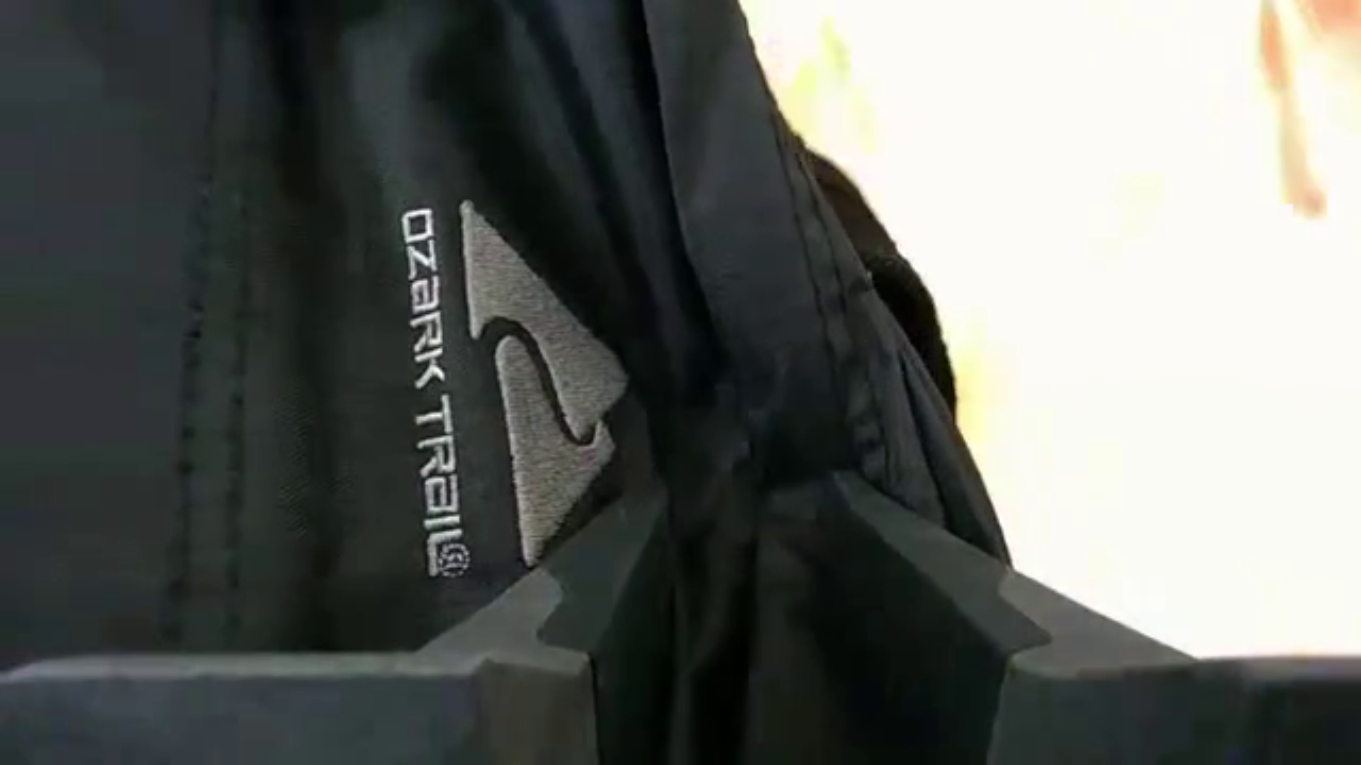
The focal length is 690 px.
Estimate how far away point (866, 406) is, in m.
0.10
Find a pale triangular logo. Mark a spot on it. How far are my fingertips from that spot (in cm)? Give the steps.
Where the fingertips would meet: pixel (750, 509), depth: about 11.0 cm
Pale triangular logo: pixel (532, 383), depth: about 12.0 cm
Ahead = object depth - fingertip depth = 12.0 - 11.0 = 1.0 cm
Right of the fingertips: about -3.7 cm
Down from the fingertips: about -2.0 cm
Distance = sqrt(ahead^2 + right^2 + down^2) = sqrt(1.0^2 + (-3.7)^2 + (-2.0)^2) = 4.3 cm
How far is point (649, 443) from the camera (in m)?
0.12
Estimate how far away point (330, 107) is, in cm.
14.9
